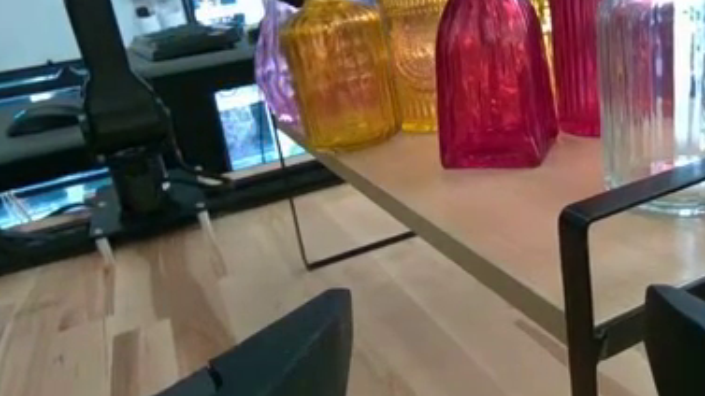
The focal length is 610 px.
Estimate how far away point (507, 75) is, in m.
0.29
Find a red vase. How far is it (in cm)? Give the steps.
Pixel: (496, 114)
Edge pixels: (437, 49), (543, 45)
Span in pixels = √((543 − 437)² + (49 − 45)²) = 106 px
Real span ≈ 5.2 cm
Distance from the camera = focal length × real span ÷ span in pixels = 610 × 5.2 ÷ 106 = 29.9 cm
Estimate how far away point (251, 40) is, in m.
1.16
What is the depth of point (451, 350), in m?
0.41
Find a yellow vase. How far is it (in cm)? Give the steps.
Pixel: (333, 47)
Edge pixels: (292, 74), (383, 53)
Span in pixels = √((383 − 292)² + (74 − 53)²) = 93 px
Real span ≈ 5.5 cm
Distance from the camera = focal length × real span ÷ span in pixels = 610 × 5.5 ÷ 93 = 36.1 cm
